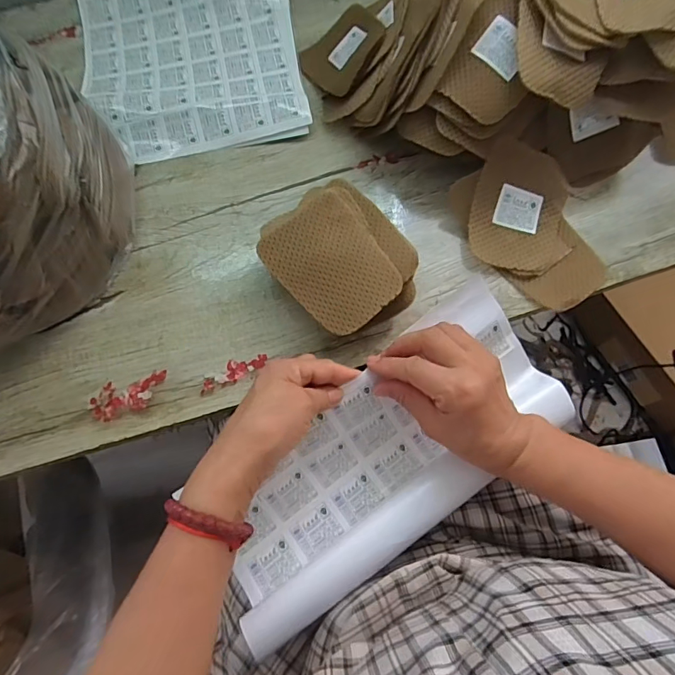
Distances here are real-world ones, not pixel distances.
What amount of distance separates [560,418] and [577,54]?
1.101 ft

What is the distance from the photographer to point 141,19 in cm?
58.9

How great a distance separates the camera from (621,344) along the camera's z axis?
0.918 metres

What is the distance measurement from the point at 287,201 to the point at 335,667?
0.413 metres

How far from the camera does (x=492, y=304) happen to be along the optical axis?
1.380 ft

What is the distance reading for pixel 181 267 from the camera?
47.0cm

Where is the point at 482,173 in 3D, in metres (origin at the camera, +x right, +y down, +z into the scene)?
(0.142, -0.161, 0.445)

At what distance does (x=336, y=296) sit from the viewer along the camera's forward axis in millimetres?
402

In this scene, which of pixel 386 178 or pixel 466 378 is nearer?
pixel 466 378

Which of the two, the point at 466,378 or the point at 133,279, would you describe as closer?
the point at 466,378

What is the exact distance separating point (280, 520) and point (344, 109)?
42.9 cm

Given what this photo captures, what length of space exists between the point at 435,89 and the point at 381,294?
20.3 cm

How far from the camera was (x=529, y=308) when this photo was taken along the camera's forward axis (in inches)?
17.48

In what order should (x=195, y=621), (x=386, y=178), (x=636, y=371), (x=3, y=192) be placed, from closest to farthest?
1. (x=195, y=621)
2. (x=3, y=192)
3. (x=386, y=178)
4. (x=636, y=371)

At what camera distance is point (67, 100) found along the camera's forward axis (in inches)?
16.13

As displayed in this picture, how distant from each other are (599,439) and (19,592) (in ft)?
3.227

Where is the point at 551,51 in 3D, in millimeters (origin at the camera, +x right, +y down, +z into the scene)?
(194, -259, 411)

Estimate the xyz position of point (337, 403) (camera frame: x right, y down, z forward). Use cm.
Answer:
(0.0, 5.5, 37.6)

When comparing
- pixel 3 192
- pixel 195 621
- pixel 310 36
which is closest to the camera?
pixel 195 621

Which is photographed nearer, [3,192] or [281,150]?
[3,192]

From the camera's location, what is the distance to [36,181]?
0.338 metres

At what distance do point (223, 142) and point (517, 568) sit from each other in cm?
49.9

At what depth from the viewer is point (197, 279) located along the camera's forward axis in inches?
18.25
